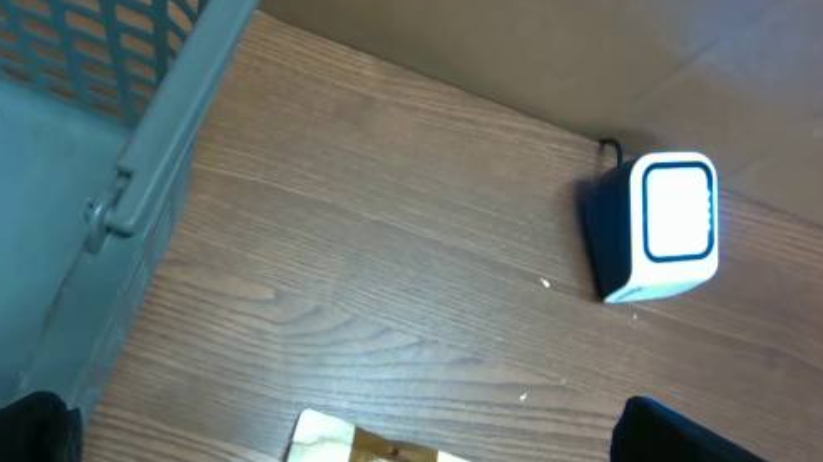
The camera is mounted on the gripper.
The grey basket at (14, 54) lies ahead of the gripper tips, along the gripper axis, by 35.5 centimeters.
